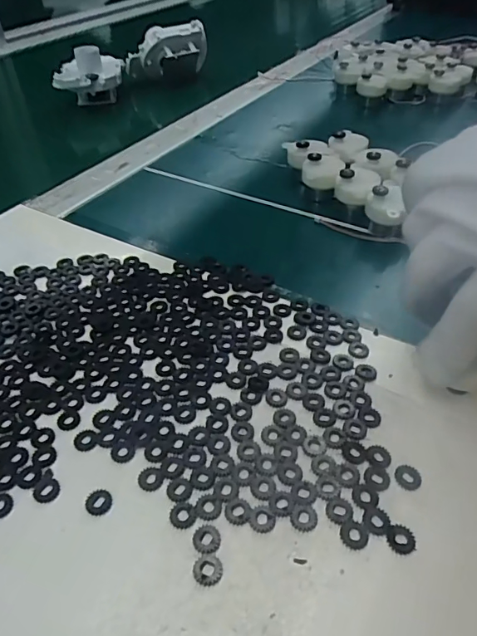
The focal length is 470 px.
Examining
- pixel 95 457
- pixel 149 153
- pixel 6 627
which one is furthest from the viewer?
pixel 149 153

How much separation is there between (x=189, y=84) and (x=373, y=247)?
403 millimetres

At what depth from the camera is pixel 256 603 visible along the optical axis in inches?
6.58

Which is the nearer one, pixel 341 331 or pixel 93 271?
pixel 341 331

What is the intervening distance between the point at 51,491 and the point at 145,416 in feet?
0.166

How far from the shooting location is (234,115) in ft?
1.606

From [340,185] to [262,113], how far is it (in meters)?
0.196

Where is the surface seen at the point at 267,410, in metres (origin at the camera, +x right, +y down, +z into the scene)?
(0.014, 0.044, 0.225)

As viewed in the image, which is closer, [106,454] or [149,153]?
[106,454]

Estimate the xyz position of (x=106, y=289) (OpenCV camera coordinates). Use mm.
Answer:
(-82, -18, 293)

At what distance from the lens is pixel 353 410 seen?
22.2 cm

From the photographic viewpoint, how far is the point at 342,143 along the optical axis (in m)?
0.378

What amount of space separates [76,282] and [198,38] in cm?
40.0

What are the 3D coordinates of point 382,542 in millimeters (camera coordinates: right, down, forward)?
(55, 86, 180)

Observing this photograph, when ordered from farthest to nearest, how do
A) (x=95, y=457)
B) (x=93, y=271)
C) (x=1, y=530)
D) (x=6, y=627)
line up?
(x=93, y=271) → (x=95, y=457) → (x=1, y=530) → (x=6, y=627)

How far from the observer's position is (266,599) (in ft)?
0.551

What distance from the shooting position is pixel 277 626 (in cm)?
16.1

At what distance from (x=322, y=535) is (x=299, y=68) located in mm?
595

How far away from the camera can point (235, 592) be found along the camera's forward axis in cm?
17.0

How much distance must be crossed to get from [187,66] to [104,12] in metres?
0.417

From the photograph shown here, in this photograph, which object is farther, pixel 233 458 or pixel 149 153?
pixel 149 153

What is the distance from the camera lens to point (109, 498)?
0.641 ft

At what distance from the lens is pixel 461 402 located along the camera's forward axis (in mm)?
227
